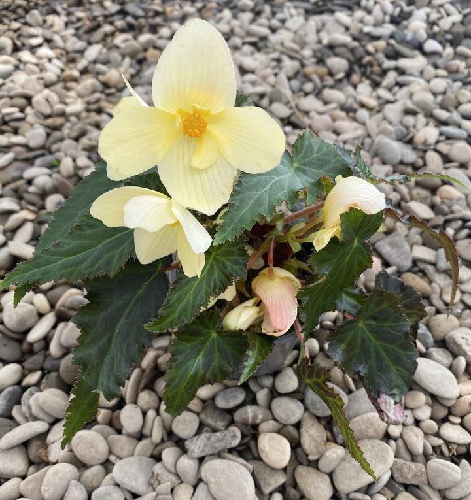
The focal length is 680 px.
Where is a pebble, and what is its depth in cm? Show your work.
Position in the image: (354, 471)
Edges: (335, 486), (388, 446)
Apparent span = sqrt((388 - 335)^2 + (486 - 446)^2) = 66 px
Physical span: about 3.7 cm
Depth = focal length * physical span / apparent span = 680 * 3.7 / 66 = 38.1 cm
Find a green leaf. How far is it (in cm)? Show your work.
Position in the image: (112, 334)
Edges: (64, 443), (144, 265)
Apparent span = sqrt((144 - 64)^2 + (443 - 265)^2) = 195 px
Physical span: about 9.9 cm
Depth = focal length * physical span / apparent span = 680 * 9.9 / 195 = 34.5 cm
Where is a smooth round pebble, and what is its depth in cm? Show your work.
Position in the image: (134, 473)
Edges: (112, 474), (153, 473)
Apparent span = sqrt((153 - 112)^2 + (474 - 473)^2) = 41 px
Physical span: about 2.2 cm
Depth = focal length * physical span / apparent span = 680 * 2.2 / 41 = 36.5 cm
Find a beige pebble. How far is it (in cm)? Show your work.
Position in the image: (274, 450)
Edges: (261, 433), (286, 465)
Apparent span = sqrt((286 - 261)^2 + (465 - 433)^2) = 41 px
Physical span: about 2.2 cm
Depth = focal length * physical span / apparent span = 680 * 2.2 / 41 = 36.5 cm
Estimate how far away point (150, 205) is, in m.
0.290
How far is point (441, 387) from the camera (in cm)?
40.4
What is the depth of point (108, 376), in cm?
34.1
